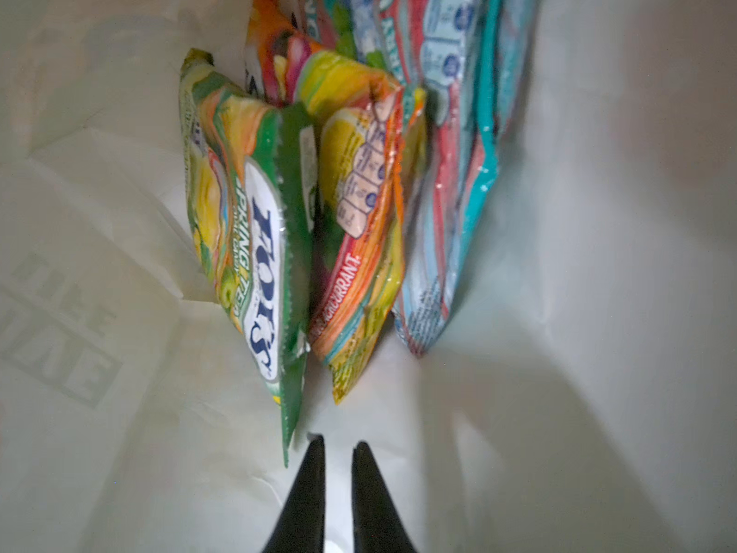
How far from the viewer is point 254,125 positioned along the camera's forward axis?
0.352ft

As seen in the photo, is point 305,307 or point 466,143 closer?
point 466,143

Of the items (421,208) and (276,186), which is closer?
(276,186)

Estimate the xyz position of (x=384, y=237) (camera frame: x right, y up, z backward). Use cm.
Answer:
(0.5, 1.5, -12.5)

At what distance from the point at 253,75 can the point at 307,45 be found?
0.034 meters

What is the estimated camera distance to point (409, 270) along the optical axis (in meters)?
0.145

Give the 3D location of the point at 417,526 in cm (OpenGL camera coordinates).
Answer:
(2.3, -11.3, -15.3)

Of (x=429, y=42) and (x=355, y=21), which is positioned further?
(x=355, y=21)

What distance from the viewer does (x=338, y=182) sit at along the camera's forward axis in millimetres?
125

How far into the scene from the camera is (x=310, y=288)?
0.148m

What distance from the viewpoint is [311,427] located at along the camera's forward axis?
0.596 ft

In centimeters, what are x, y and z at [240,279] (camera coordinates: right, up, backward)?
(-6.1, -0.1, -14.3)

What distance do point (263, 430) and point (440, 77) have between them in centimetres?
19.6

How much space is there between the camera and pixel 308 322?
14.9 cm

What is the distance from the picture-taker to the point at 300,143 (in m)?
0.109

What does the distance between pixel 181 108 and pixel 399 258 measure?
0.143 m

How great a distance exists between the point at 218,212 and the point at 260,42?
0.076 meters

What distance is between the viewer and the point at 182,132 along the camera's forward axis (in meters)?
0.170

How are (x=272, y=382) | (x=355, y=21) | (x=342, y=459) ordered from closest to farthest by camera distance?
(x=355, y=21)
(x=272, y=382)
(x=342, y=459)

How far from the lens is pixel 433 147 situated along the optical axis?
0.389 ft

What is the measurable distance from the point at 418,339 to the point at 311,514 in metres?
0.112

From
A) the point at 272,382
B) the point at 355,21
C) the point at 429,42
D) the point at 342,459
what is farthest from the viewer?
the point at 342,459
